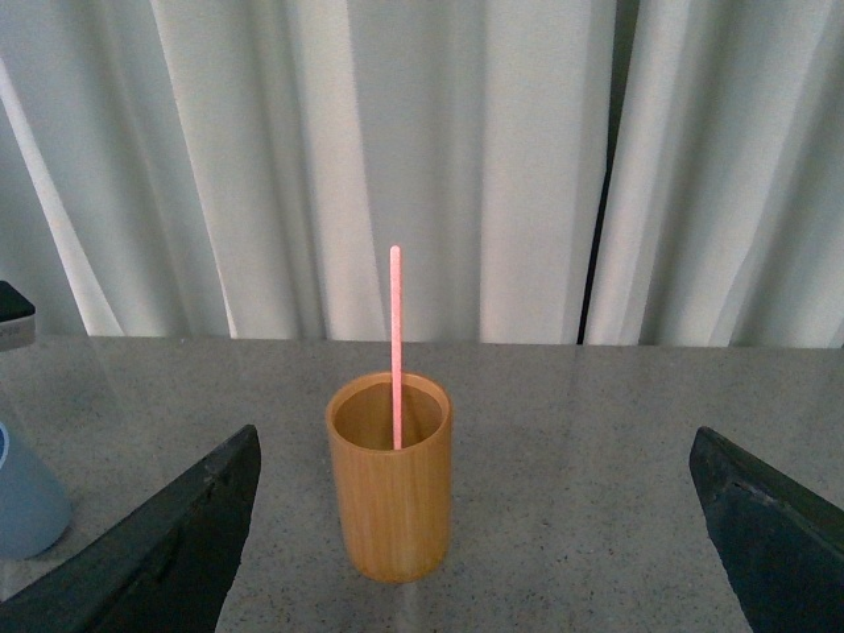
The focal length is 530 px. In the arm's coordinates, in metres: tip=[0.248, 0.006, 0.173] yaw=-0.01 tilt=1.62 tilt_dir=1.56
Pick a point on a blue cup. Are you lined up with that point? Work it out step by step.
Blue cup: at (33, 500)
Going straight down, the gripper lands: below the picture
Offset right in the picture ≈ -0.305 m
Offset up in the picture ≈ 0.205 m
Picture right, in the arm's axes = (cos(yaw), sin(yaw)) = (cos(-0.01), sin(-0.01)) = (1.000, -0.010)
Picture up, in the arm's axes = (-sin(yaw), cos(yaw)) = (0.010, 1.000)
Move = offset right × picture right + offset up × picture up = -0.305 × (1.000, -0.010) + 0.205 × (0.010, 1.000) = (-0.303, 0.208) m
Target = tip + move = (0.248, 0.006) + (-0.303, 0.208) = (-0.055, 0.214) m
Length of the move = √((-0.303)² + 0.208²) = 0.368 m
Lined up (within 0.02 m)? 0.368 ≥ 0.02, so no
